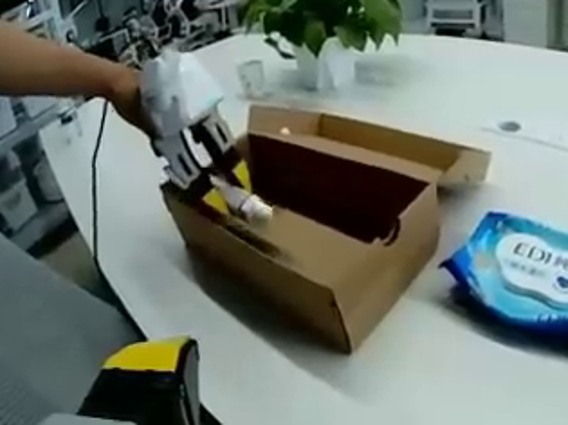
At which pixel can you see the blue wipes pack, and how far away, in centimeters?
(547,271), 27.5 centimeters

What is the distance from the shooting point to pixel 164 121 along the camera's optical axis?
34.4cm

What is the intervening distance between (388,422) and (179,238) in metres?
0.37

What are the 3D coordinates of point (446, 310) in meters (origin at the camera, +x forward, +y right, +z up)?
(0.323, 0.145, -0.095)

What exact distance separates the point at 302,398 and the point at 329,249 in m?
0.18

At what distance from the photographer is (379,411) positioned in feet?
0.88

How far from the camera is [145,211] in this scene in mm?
605

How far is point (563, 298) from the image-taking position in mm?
249

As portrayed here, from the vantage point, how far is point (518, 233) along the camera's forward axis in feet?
1.06

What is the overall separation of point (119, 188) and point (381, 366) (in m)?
0.59

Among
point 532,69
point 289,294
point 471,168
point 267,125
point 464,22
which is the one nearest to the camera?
point 289,294

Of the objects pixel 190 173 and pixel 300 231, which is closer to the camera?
pixel 190 173

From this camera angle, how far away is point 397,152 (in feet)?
1.73

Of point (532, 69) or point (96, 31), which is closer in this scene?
point (532, 69)

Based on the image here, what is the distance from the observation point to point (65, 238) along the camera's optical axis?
2.20m

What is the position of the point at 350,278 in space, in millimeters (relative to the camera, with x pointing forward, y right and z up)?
(277, 48, -49)

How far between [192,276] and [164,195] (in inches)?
4.01

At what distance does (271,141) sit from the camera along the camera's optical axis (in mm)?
494
